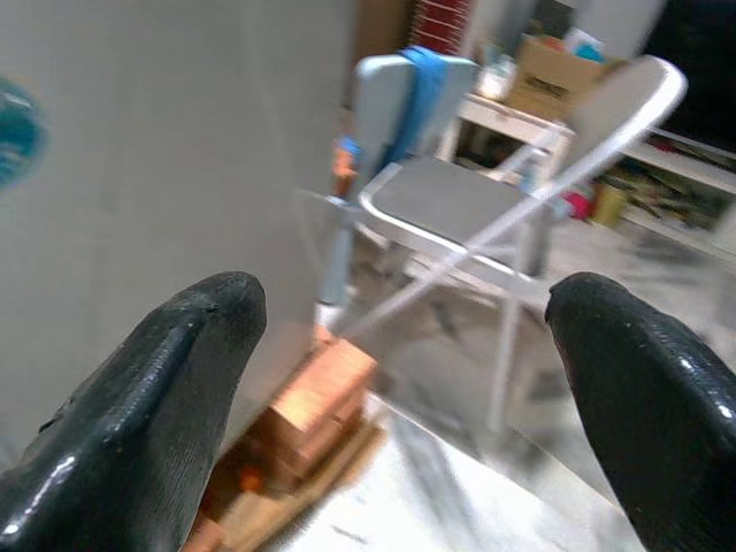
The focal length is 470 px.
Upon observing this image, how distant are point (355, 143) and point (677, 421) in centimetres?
95.7

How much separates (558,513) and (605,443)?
95.4 cm

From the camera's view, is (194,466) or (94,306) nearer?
(194,466)

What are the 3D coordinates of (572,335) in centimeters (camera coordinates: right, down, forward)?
(4.1, 1.3, 9.3)

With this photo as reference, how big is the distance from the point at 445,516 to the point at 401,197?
595 mm

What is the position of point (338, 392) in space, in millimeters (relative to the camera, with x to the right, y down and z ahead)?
(-50, 206, 782)

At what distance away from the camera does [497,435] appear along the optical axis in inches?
38.51

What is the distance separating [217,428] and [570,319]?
0.234 feet

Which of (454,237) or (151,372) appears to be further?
(454,237)

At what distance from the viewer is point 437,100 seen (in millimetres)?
1024

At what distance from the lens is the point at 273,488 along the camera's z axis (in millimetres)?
799

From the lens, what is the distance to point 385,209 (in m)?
0.866

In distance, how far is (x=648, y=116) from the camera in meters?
0.624

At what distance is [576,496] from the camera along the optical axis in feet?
2.975

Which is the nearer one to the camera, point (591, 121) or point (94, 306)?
point (94, 306)

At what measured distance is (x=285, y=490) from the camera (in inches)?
31.23

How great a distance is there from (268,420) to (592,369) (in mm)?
728

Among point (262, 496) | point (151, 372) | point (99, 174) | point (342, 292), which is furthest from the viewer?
point (342, 292)

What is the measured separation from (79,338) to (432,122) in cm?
90.9

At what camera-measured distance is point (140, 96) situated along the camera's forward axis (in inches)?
11.90

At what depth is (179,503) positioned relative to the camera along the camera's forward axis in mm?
70

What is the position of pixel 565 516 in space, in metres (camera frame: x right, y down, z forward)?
(0.370, 0.464, 0.870)

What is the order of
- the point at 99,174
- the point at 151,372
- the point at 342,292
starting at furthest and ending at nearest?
the point at 342,292, the point at 99,174, the point at 151,372
